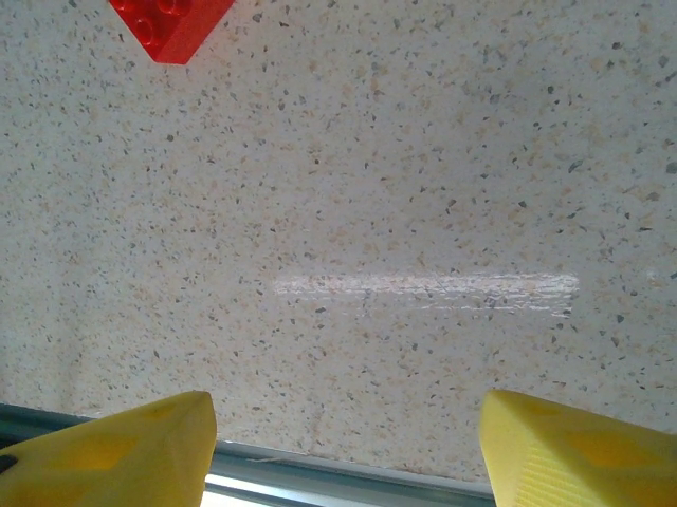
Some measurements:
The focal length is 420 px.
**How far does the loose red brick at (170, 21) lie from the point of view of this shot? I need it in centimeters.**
15.6 centimeters.

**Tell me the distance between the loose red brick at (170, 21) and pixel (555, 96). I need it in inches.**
5.6 inches.

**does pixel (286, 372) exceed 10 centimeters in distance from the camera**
Yes.

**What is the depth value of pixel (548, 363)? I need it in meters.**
0.174 meters.

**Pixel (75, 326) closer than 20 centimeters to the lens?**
No.

